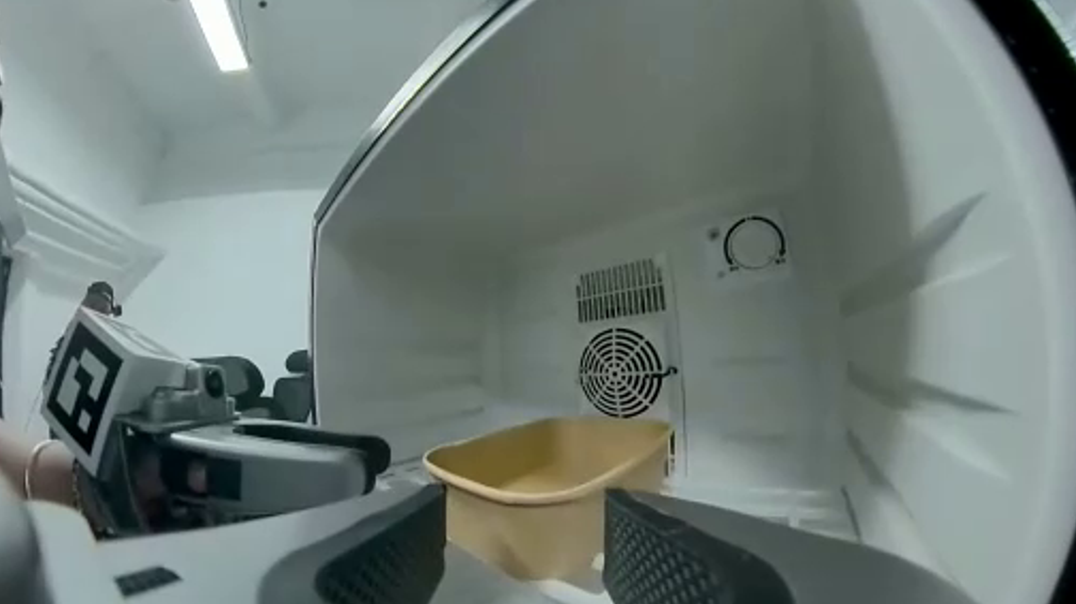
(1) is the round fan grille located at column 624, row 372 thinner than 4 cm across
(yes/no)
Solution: no
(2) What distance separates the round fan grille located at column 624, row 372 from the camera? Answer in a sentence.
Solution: The camera is separated from the round fan grille located at column 624, row 372 by 27.5 cm.
